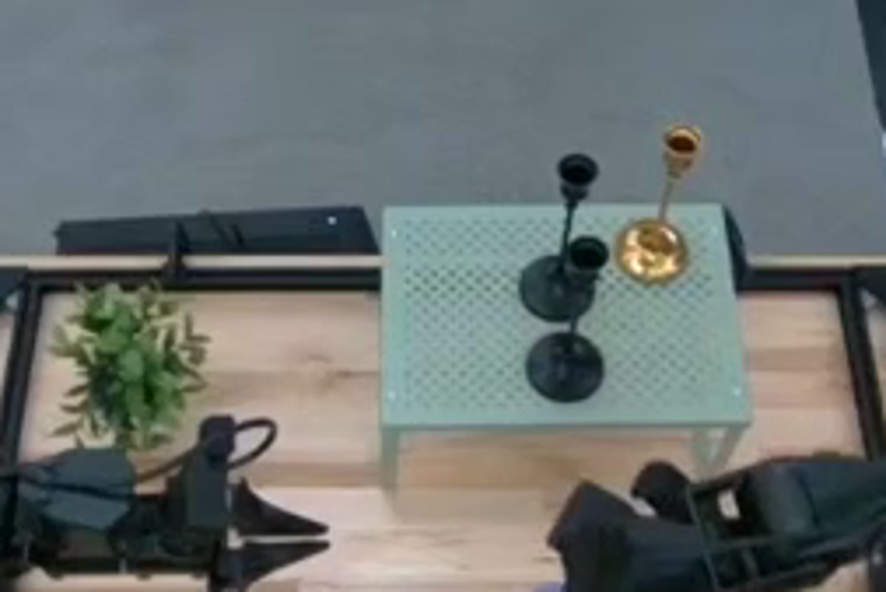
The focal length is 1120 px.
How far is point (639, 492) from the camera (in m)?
0.846
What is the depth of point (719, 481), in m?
0.708
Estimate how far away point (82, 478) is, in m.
0.745
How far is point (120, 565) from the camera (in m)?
0.812
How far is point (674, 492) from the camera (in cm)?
85.1
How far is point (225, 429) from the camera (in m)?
0.845
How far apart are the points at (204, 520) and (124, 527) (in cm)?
7.9
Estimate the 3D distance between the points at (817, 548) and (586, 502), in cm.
17.8
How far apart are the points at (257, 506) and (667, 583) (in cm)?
31.3
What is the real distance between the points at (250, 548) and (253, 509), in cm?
3.1
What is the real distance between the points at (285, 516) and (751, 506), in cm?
34.2
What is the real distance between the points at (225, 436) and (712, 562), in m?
0.369
